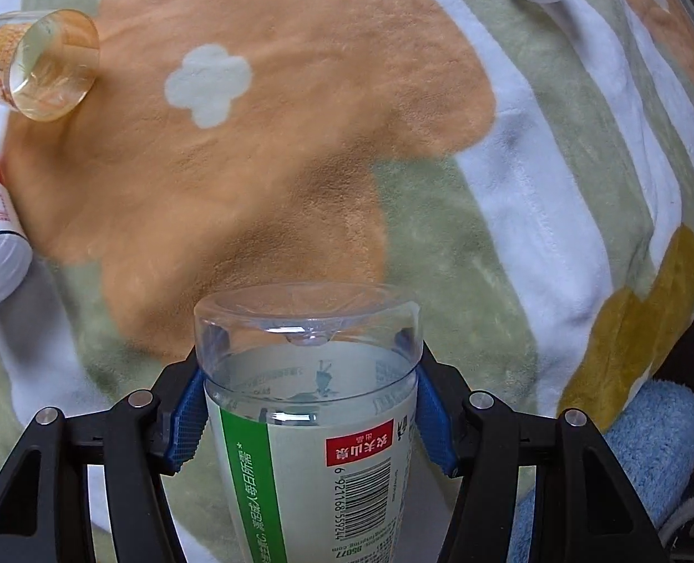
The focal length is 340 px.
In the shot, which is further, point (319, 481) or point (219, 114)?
point (219, 114)

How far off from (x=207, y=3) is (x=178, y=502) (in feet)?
0.868

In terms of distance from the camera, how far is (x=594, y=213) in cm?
14.8

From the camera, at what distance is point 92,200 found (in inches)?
4.96

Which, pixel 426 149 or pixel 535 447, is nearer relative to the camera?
pixel 535 447

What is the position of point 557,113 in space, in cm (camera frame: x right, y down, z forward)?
(11.8, -8.7, 14.5)

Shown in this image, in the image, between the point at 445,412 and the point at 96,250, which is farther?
the point at 96,250

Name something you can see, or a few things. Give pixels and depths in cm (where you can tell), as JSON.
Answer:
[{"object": "striped flower-pattern blanket", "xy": [314, 129], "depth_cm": 13.2}, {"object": "orange-label cup", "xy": [35, 65]}, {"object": "green label", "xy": [256, 503], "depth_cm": 7.1}]

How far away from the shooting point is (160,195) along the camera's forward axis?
13.1 centimetres

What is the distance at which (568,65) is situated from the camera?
14.6 cm

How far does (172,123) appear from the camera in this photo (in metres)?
0.130

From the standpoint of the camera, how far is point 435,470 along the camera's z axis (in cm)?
14.6

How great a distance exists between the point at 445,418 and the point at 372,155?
0.346 feet

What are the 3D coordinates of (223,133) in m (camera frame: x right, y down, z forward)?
(-0.053, -0.064, 0.131)

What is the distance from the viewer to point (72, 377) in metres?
0.124

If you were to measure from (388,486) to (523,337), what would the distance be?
0.328 feet

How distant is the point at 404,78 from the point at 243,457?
0.157 meters

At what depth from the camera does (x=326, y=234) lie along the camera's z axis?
0.454 ft
